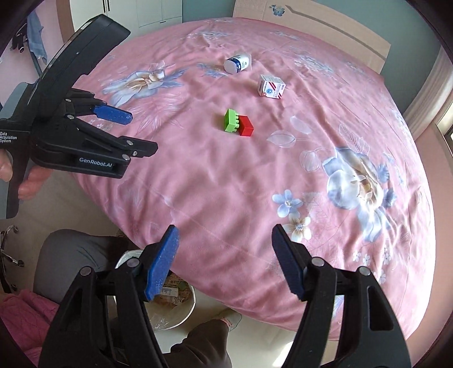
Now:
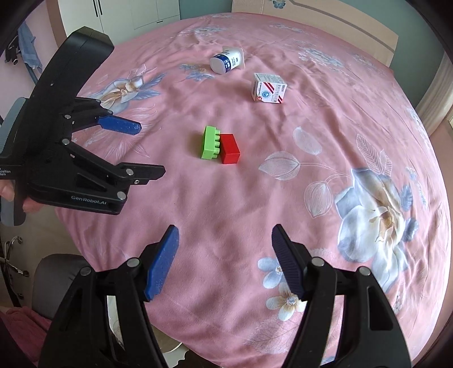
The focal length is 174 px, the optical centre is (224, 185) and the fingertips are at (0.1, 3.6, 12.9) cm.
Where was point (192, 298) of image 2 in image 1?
[225, 226]
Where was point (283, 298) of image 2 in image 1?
[293, 225]
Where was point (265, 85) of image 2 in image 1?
[269, 84]
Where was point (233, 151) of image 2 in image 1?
[250, 126]
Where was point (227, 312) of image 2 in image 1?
[253, 235]
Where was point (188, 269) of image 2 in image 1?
[222, 202]
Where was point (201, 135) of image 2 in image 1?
[223, 115]
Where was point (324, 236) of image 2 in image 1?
[316, 184]
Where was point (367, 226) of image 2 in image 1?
[349, 185]
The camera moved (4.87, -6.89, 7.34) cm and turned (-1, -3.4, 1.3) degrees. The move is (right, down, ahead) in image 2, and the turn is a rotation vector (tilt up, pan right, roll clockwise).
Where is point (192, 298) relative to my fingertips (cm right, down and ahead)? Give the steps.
In image 1: (225, 226)
Lens distortion: too large to triangulate
Depth by eye ≈ 15.3 cm
Right of the camera ≈ -3.4 cm
Down from the camera ≈ 12.0 cm
From the fingertips = (right, down, depth) - fingertips = (-3.4, 12.0, 15.3) - (0.1, 3.6, 12.9) = (-3.5, 8.4, 2.4) cm
Between the fingers? no
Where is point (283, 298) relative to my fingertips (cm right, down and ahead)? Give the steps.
In image 1: (293, 225)
Lens distortion: too large to triangulate
Depth by eye ≈ 14.7 cm
Right of the camera ≈ 6.2 cm
Down from the camera ≈ 12.0 cm
From the fingertips = (right, down, depth) - fingertips = (6.2, 12.0, 14.7) - (0.1, 3.6, 12.9) = (6.1, 8.4, 1.8) cm
Between the fingers? no
